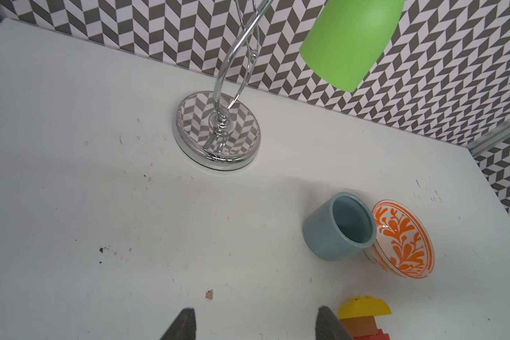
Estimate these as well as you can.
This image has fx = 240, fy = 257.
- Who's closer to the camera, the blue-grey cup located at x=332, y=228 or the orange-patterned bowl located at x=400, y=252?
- the blue-grey cup
